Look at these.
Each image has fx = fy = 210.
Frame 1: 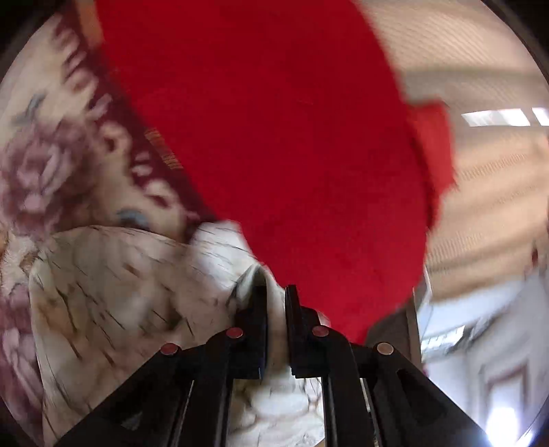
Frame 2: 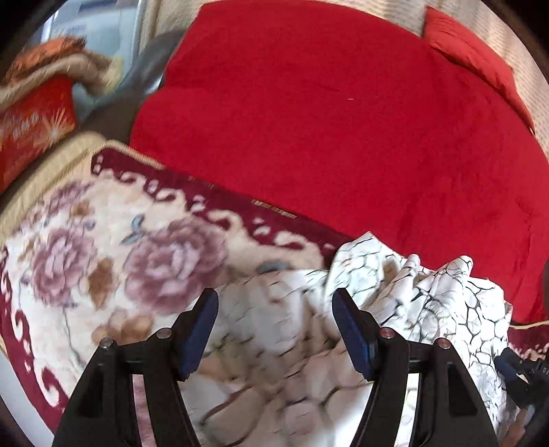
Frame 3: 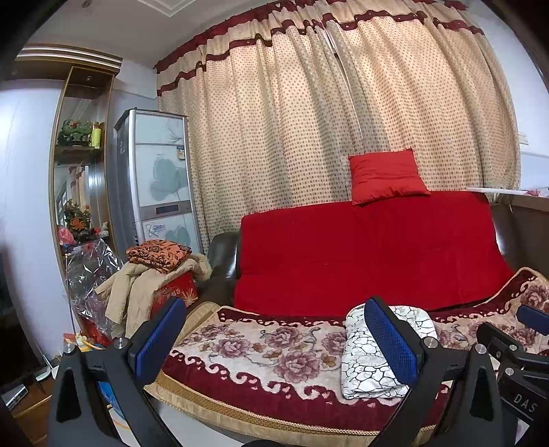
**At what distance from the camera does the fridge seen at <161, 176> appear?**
47.7 in

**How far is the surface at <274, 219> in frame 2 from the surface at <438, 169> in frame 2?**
12.8 in

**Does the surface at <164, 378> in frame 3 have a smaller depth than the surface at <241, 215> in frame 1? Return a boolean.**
false

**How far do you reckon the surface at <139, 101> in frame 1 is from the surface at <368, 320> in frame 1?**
34.3 in

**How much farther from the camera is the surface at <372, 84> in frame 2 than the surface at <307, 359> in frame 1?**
8.9 in

